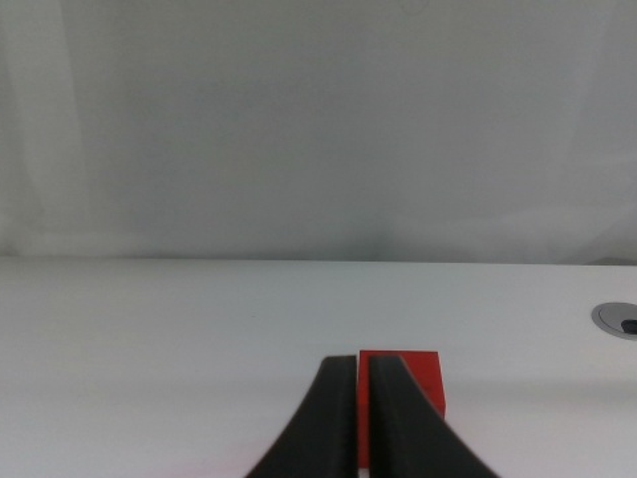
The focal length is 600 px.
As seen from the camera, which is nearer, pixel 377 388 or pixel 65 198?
pixel 377 388

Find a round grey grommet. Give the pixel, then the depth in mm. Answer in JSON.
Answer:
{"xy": [628, 319], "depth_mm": 512}

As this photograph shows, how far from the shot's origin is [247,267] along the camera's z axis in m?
0.60

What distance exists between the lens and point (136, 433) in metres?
0.40

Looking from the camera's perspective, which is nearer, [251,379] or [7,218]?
[251,379]

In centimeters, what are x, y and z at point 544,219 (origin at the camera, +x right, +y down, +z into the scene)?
(23.5, -2.0, 61.6)

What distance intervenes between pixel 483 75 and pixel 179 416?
0.39m

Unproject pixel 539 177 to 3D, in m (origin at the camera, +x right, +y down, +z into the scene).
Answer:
(0.222, -0.062, 0.595)

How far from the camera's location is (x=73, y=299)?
1.826 ft

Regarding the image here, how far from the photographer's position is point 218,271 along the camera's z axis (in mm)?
597

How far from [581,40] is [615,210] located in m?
0.18

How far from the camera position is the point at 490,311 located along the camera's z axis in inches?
20.78

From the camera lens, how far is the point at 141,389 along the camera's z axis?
44.2 cm

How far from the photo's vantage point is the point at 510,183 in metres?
0.60

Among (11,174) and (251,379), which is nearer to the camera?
(251,379)

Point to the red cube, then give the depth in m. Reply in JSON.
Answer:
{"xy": [426, 372], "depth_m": 0.353}

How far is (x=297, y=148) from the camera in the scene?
1.913ft

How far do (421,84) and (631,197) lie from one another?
9.92 inches

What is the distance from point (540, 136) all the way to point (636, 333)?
20.3cm
